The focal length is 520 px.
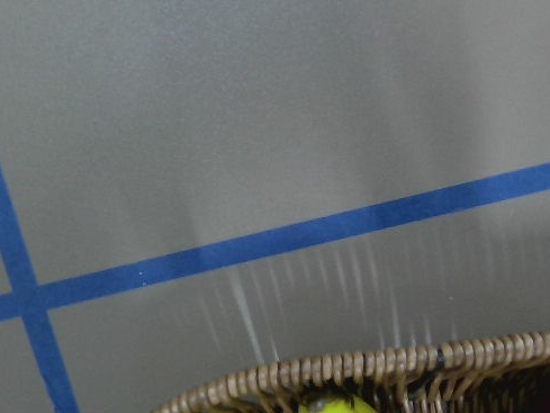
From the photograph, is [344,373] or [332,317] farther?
[332,317]

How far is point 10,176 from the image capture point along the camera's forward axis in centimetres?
19.0

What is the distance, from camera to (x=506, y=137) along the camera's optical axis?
0.187 metres

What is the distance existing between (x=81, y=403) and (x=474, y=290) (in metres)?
0.158

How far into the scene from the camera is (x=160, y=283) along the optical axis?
197mm

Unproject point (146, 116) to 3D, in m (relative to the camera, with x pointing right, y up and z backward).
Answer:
(-0.046, 0.032, -0.186)

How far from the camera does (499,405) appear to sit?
0.635 ft

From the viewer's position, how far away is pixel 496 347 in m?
0.154

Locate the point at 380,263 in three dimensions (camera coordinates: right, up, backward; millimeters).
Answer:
(40, -22, -195)

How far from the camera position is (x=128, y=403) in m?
0.204

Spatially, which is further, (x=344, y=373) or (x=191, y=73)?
(x=191, y=73)

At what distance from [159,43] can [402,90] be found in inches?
3.44

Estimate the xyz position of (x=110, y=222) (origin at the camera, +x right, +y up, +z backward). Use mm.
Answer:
(-61, -6, -193)

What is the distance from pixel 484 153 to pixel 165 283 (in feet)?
0.418

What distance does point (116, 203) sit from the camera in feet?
0.629

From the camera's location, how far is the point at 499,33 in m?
0.181

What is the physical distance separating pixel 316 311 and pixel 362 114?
0.076 m

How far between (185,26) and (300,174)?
6.6 cm

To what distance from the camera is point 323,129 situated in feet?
0.614
